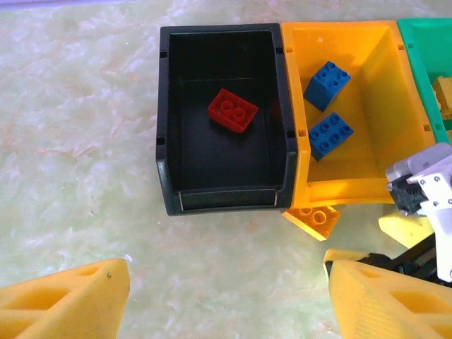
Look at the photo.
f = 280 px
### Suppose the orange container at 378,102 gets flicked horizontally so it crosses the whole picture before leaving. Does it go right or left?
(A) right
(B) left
(B)

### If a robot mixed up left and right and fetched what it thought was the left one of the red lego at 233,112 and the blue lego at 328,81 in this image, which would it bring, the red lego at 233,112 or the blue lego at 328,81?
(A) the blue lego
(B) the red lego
(A)

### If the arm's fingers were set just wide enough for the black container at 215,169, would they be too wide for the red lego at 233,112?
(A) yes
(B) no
(A)

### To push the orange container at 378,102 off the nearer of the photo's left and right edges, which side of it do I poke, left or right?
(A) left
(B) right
(A)

